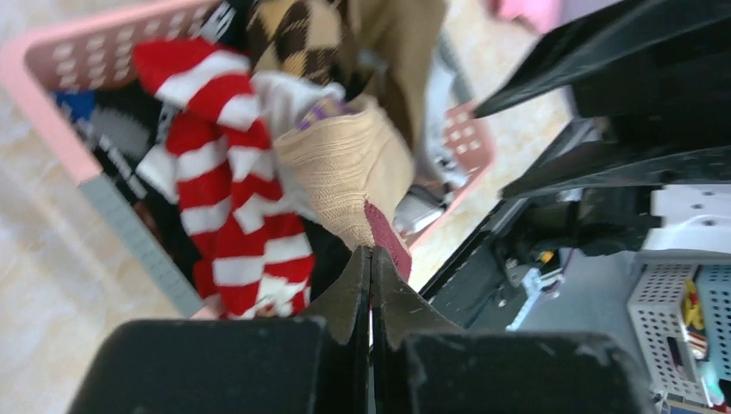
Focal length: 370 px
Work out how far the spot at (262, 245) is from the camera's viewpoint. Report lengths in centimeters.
19.5
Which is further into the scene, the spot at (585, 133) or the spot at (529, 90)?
spot at (585, 133)
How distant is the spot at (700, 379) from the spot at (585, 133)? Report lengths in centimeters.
47.2
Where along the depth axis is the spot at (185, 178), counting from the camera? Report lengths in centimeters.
19.5
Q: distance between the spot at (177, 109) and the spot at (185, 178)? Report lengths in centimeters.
5.0
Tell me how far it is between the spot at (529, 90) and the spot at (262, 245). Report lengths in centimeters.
16.0
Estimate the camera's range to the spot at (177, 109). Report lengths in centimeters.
21.6
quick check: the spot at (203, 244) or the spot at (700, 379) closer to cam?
spot at (203, 244)
